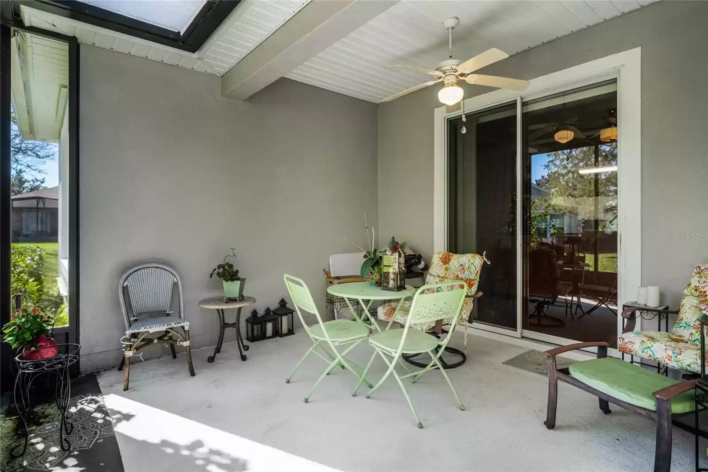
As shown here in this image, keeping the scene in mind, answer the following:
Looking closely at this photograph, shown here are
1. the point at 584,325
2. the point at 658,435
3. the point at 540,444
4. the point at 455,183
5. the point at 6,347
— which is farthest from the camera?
the point at 455,183

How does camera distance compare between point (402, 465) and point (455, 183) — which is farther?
point (455, 183)

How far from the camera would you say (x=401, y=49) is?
3914 mm

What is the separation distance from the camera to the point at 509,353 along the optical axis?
377cm

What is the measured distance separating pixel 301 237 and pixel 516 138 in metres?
2.80

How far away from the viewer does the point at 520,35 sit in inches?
143

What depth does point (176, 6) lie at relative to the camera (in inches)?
115

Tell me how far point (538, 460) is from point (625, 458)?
491 millimetres

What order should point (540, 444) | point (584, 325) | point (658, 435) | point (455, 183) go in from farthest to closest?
point (455, 183) > point (584, 325) > point (540, 444) > point (658, 435)

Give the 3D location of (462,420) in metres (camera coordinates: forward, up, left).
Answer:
(2.47, -1.22, -0.72)

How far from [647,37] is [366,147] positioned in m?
3.34

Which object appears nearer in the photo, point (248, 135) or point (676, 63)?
point (676, 63)

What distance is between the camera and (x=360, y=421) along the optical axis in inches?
96.7

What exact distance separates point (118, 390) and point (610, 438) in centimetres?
349

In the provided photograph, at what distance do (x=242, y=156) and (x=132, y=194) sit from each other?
1.22 m

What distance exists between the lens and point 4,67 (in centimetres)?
301

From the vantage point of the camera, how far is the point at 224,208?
4.21 meters

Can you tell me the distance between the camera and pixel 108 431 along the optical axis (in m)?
2.37

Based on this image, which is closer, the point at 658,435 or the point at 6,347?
the point at 658,435

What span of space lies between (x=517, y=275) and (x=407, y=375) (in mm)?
2119

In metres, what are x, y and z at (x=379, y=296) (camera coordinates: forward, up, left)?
(2.95, -0.48, -0.20)

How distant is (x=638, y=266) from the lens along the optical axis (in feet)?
10.6

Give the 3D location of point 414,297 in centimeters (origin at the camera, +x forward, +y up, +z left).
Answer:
(232, -38, -37)
